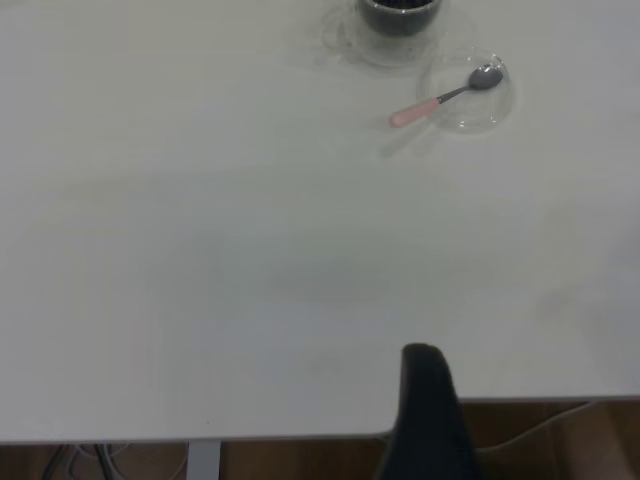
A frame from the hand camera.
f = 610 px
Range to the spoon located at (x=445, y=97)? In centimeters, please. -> That's 57.6 centimeters.
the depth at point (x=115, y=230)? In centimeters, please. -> I'd estimate 52.2 centimeters.
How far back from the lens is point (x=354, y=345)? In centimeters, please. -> Point (x=354, y=345) sits about 47.9 centimeters away.
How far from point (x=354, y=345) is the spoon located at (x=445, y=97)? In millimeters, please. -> My estimate is 255 millimeters.
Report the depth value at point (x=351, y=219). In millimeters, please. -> 525 millimeters or so.
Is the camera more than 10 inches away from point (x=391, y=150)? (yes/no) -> Yes.
